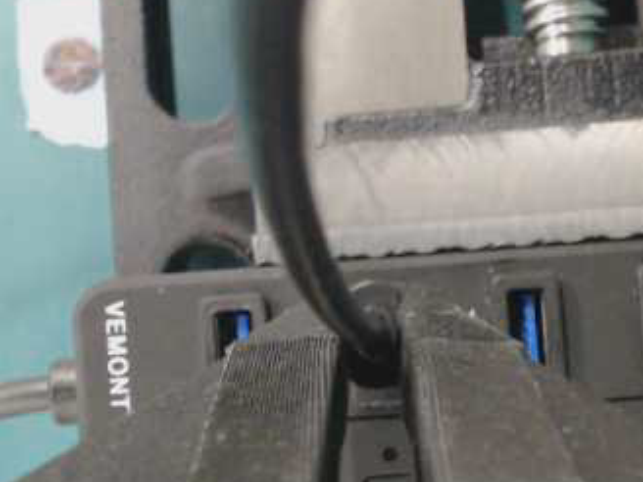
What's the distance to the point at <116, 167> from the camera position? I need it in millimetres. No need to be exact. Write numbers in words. two hundred thirty-four millimetres
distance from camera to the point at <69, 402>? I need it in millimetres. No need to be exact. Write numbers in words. one hundred ninety-one millimetres
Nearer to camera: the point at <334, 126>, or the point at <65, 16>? the point at <334, 126>
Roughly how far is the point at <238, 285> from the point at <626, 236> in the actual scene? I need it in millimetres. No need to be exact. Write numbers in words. fifty-seven millimetres
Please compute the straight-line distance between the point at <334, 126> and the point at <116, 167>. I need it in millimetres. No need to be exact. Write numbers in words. fifty-seven millimetres
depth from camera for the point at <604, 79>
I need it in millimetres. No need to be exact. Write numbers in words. one hundred ninety-one millimetres
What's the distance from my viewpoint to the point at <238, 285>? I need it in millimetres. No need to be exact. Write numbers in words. one hundred eighty-three millimetres
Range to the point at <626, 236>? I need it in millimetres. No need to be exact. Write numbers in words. one hundred eighty-five millimetres
